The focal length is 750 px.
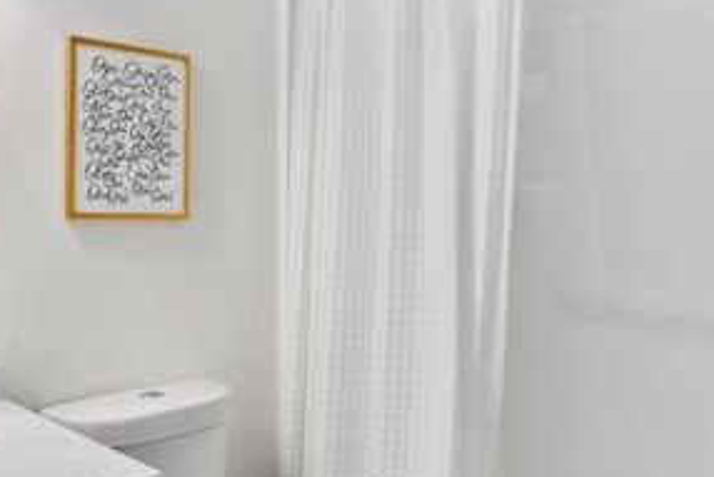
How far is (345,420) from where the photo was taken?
1.90 m

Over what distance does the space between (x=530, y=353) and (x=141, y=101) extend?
1.33m

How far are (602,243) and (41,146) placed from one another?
1515mm

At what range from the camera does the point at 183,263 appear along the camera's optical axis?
1853 millimetres

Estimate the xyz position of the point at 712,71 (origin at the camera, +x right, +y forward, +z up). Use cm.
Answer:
(85, 207, 42)

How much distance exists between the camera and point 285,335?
2019 mm

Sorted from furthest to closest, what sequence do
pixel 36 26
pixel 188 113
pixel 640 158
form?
1. pixel 640 158
2. pixel 188 113
3. pixel 36 26

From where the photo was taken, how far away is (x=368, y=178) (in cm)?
188

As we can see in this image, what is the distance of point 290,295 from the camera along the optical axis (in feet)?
6.55

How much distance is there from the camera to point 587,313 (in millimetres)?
2256

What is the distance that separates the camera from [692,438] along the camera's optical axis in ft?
6.89

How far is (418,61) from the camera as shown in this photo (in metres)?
1.79

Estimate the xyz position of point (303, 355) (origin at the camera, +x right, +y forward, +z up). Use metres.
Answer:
(-0.15, 2.00, -0.31)

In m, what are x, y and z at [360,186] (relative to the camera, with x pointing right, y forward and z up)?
(0.00, 1.88, 0.13)

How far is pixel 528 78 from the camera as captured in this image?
7.47 feet

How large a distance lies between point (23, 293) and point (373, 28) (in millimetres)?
1041

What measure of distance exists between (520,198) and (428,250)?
0.69 meters

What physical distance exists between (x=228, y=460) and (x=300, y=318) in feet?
1.40

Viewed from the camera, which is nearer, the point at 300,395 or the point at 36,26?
the point at 36,26

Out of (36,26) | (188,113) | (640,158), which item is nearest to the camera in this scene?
(36,26)

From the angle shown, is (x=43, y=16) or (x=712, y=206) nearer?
(x=43, y=16)

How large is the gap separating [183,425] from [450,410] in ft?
1.86

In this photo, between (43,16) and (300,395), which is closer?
(43,16)
